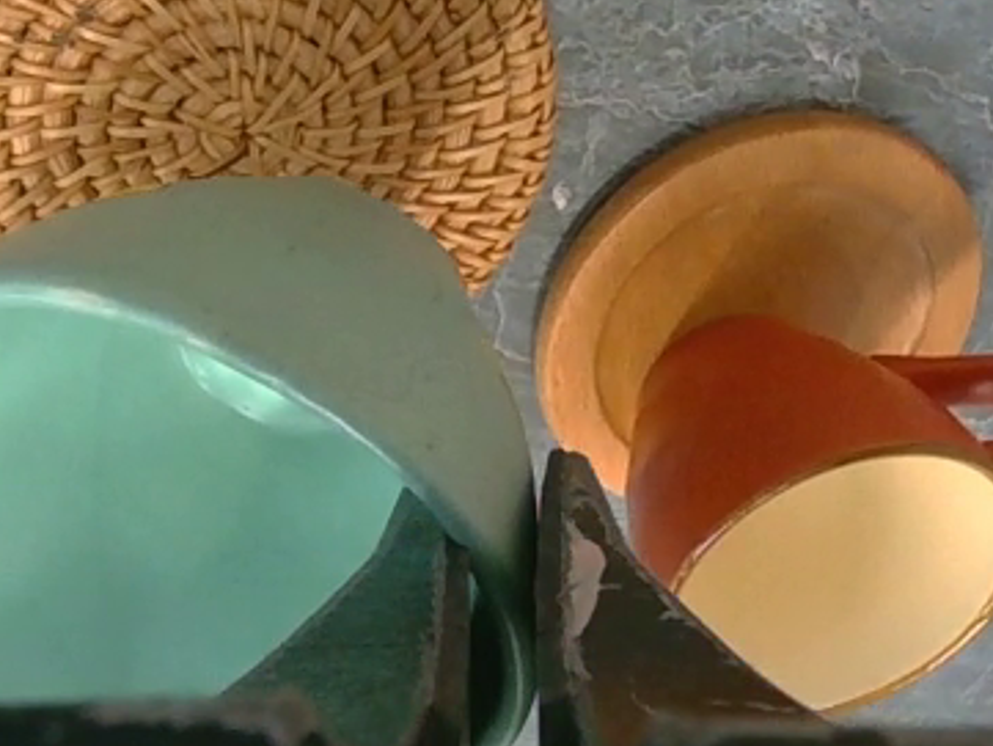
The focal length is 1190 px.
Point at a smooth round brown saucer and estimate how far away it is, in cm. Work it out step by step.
Pixel: (799, 218)
Endpoints: (533, 363), (961, 188)
Size in pixels = √((961 − 533)² + (363 − 188)²) = 462 px
True size ≈ 8.6 cm
Distance = focal length × true size ÷ size in pixels = 1190 × 8.6 ÷ 462 = 22.2 cm
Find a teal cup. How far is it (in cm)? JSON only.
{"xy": [103, 439], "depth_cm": 15.8}
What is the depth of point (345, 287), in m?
0.121
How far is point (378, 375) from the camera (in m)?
0.113
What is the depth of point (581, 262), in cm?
21.1
